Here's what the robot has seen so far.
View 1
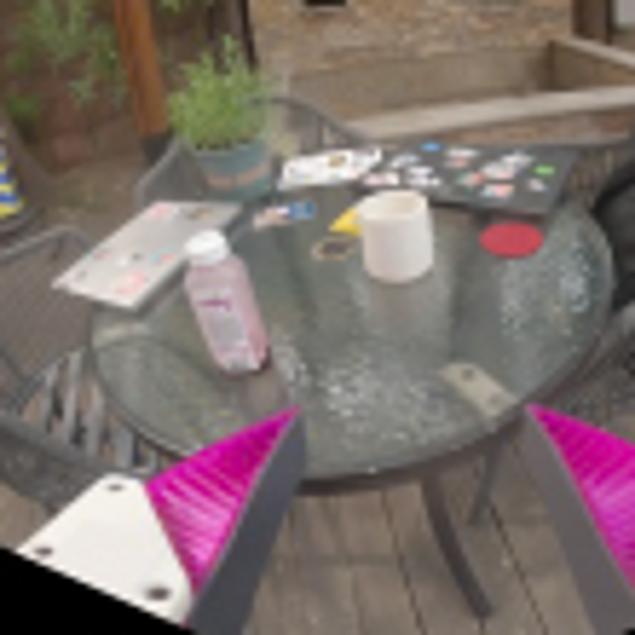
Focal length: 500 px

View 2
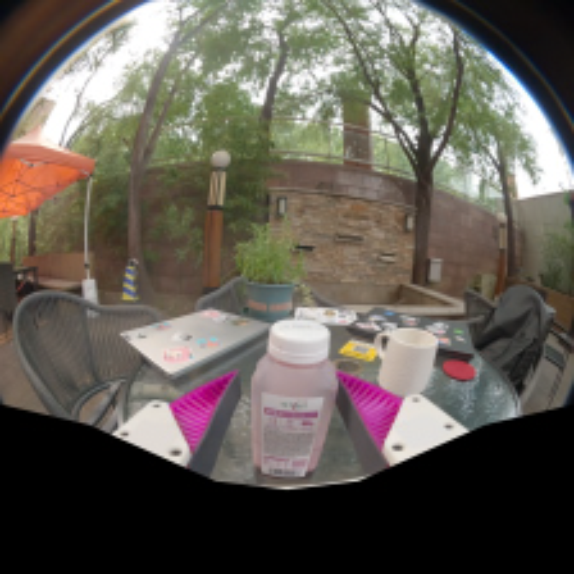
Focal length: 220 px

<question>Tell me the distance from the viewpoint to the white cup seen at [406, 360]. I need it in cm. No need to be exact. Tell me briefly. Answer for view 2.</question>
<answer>32 cm from the camera.</answer>
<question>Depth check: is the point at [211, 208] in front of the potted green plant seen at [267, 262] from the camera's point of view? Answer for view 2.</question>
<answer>No.</answer>
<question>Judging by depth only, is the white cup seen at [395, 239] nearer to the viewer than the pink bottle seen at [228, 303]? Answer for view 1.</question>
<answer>No.</answer>
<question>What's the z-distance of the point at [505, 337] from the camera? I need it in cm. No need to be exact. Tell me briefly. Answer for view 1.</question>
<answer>54 cm.</answer>
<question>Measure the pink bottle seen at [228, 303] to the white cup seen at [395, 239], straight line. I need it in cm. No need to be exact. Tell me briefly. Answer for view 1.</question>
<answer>Somewhere around 24 cm.</answer>
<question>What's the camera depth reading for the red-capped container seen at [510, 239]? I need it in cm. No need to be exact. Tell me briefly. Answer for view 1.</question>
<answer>Depth: 69 cm.</answer>
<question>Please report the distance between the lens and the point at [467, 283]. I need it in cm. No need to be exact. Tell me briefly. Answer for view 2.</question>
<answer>Roughly 354 cm from the viewpoint.</answer>
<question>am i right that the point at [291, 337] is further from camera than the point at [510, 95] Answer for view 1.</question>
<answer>No.</answer>
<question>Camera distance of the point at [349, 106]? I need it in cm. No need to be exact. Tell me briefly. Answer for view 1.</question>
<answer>Close to 336 cm.</answer>
